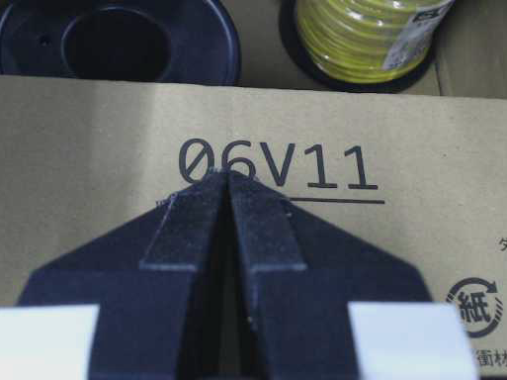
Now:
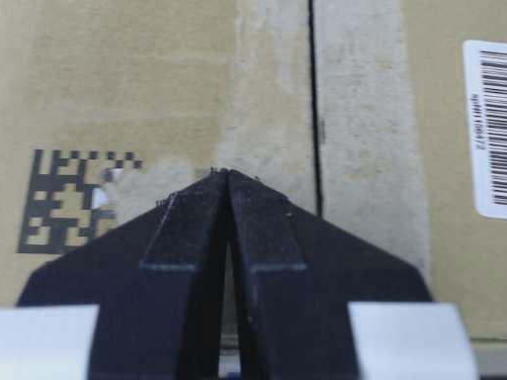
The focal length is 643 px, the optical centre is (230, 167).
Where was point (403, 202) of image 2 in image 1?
hidden
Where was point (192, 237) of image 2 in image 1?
on the gripper
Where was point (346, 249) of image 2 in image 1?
on the gripper
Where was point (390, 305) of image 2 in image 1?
on the gripper
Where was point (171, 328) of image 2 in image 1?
on the gripper
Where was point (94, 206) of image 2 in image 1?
hidden
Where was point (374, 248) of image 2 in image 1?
on the gripper
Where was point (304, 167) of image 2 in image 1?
hidden
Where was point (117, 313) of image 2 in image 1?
on the gripper
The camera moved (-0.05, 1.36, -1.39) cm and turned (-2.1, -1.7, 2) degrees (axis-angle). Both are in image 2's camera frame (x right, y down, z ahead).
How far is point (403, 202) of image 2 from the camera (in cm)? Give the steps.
In image 1: hidden, so can't triangulate
Depth ≈ 18.2 cm
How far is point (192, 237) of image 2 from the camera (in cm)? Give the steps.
In image 1: it moves with the camera, so can't triangulate
Depth ≈ 11.0 cm
